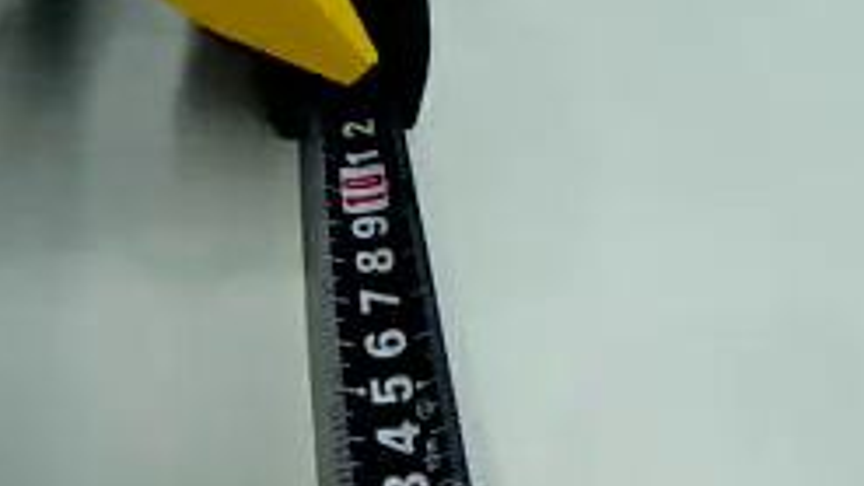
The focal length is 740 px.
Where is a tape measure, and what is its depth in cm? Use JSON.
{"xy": [397, 480], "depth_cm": 12.4}
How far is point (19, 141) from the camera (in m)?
0.20
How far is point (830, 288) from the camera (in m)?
0.16
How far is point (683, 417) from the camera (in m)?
0.14
